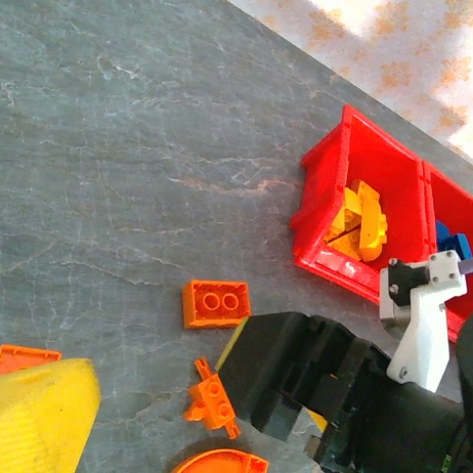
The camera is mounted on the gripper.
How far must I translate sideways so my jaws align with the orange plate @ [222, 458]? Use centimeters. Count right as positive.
-4.6

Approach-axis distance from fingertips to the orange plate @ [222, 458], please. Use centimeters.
10.4

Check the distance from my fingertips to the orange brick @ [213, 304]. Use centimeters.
22.2

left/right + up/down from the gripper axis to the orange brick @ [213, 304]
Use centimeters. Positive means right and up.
[-6.0, -11.4]

